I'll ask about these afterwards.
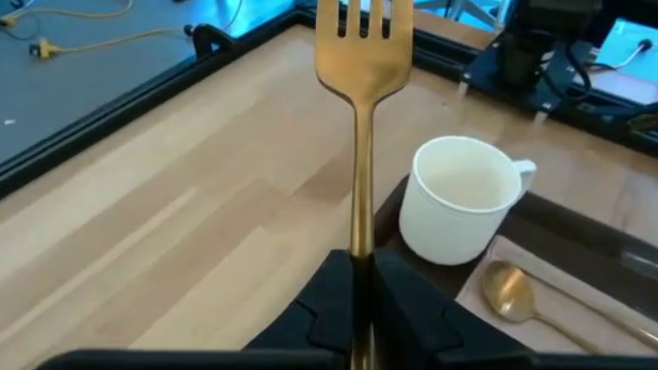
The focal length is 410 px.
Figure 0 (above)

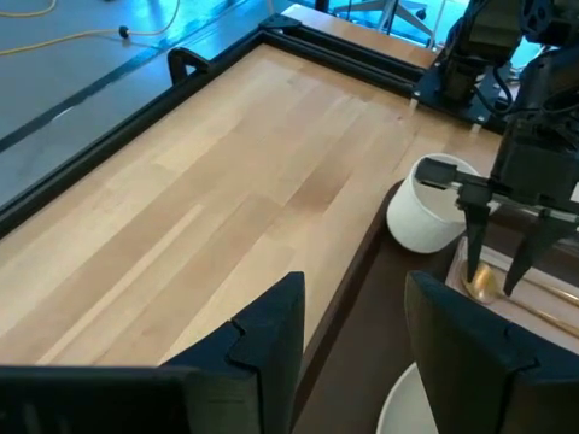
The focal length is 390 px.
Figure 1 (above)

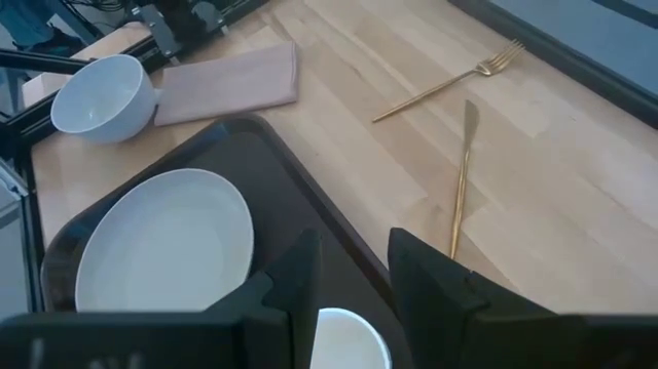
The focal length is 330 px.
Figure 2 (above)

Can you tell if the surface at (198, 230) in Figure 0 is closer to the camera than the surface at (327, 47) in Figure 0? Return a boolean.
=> False
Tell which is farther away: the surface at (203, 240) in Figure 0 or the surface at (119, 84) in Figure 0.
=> The surface at (119, 84) in Figure 0.
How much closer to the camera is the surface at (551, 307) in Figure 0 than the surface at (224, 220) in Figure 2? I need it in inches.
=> 2.9 inches.
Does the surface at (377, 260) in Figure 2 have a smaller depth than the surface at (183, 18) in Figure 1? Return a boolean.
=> True
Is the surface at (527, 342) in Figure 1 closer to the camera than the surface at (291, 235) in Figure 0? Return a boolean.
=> True
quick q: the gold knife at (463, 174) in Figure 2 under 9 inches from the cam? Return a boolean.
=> False
